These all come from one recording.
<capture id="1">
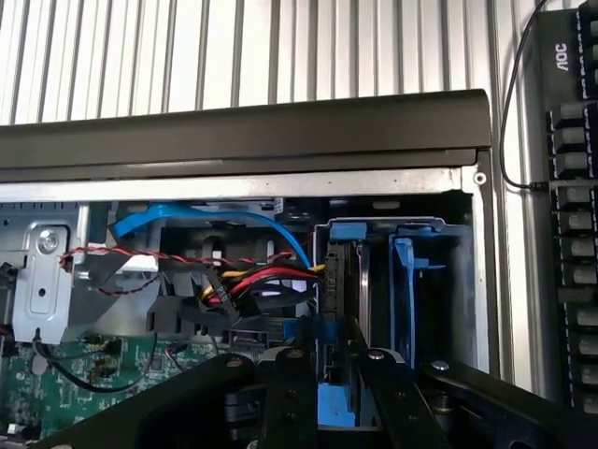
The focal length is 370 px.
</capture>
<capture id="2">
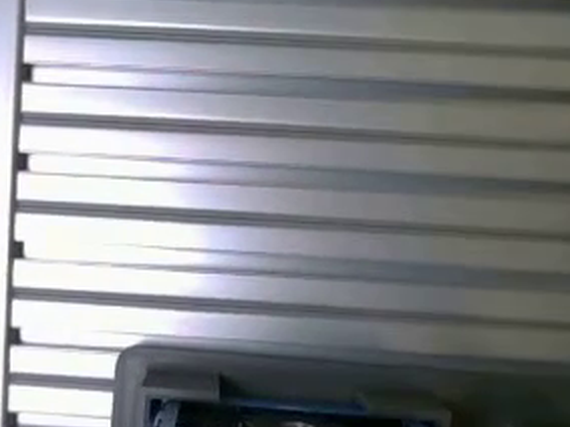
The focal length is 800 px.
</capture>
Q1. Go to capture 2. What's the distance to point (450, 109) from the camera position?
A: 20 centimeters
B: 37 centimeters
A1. B: 37 centimeters

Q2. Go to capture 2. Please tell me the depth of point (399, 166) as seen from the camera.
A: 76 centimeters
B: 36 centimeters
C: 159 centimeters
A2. B: 36 centimeters

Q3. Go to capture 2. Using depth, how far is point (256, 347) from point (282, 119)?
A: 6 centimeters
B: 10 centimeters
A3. B: 10 centimeters

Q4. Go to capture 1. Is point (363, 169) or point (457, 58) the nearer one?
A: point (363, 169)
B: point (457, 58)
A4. A: point (363, 169)

